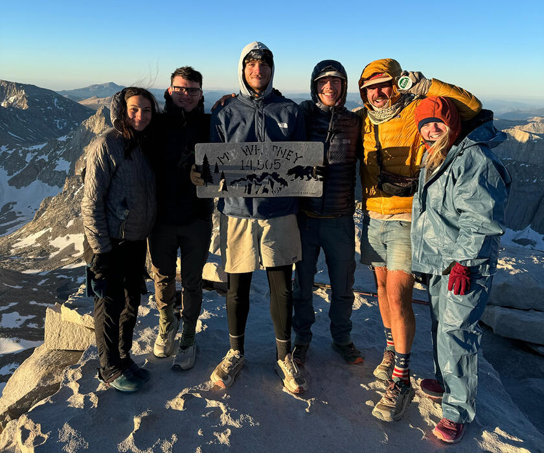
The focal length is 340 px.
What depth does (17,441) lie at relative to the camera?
352cm

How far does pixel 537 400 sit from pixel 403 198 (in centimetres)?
479

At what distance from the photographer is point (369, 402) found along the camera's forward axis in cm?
409

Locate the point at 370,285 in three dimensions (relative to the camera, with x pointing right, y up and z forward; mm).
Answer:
(2669, -1601, 9297)

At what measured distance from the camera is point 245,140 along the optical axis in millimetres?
3812

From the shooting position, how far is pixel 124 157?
3.78 meters

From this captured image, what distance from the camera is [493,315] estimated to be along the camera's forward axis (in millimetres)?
7918

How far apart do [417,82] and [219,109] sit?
7.17ft

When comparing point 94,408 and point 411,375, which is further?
point 411,375

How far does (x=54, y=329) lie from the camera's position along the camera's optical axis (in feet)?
22.4

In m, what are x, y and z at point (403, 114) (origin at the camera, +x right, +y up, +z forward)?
(1.49, 1.27, 3.88)

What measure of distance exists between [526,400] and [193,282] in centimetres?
594

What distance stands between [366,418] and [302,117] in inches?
136

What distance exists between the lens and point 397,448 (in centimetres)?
349

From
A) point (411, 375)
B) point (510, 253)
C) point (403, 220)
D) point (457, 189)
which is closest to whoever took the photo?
point (457, 189)

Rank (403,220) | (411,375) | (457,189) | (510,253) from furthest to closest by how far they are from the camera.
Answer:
1. (510,253)
2. (411,375)
3. (403,220)
4. (457,189)

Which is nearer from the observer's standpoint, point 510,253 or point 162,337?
point 162,337

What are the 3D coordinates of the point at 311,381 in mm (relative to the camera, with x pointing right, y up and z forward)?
(509, -1983, 4398)

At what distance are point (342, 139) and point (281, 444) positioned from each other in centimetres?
339

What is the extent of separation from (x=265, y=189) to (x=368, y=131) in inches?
58.2

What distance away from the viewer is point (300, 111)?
154 inches

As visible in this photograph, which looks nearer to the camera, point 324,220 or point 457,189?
point 457,189

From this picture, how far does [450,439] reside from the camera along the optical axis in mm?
3535
